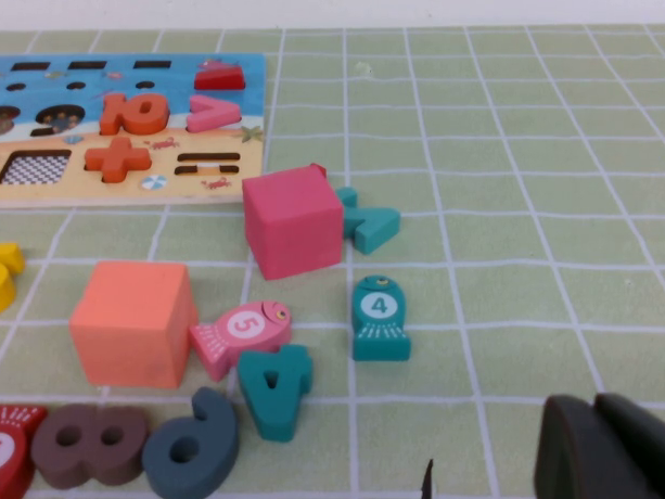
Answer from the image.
How far does the camera sit from the surface at 362,488? Tell me briefly.
Answer:
Maybe 0.227 meters.
Next, the distance between the surface at 396,219 and the surface at 580,307. Tell me briefly.
Answer:
0.095 meters or so.
Quick one: depth of the surface at 571,274? Tell me briefly.
Answer:
Estimated at 0.315 meters.
Distance from the surface at 573,216 to the surface at 247,270? Answer in a sentence.
Answer:
That's roughly 0.174 meters.
Which one is more distant from the lens: the surface at 214,382 or the surface at 580,307? Answer in a sentence.
Answer:
The surface at 580,307 is more distant.
Depth estimate for the surface at 573,216, please. Answer in a sentence.
Answer:
I'd say 0.351 meters.
Estimate the distance between the camera and the surface at 247,270. Answer in a sentence.
Answer:
It's 0.312 meters away.
